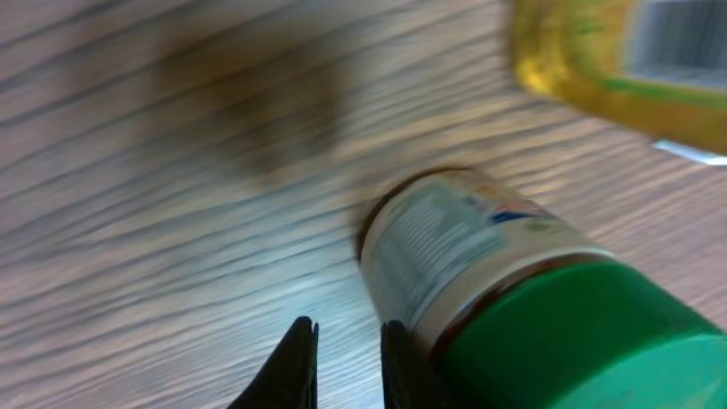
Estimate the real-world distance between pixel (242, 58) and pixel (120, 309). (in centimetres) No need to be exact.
9
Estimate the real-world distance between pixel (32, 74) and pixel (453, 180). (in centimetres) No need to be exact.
12
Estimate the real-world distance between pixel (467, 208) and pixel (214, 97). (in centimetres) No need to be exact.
8
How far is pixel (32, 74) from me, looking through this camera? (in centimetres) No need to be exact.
9
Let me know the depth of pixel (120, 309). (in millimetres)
124
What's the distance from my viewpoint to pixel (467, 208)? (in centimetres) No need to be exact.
11
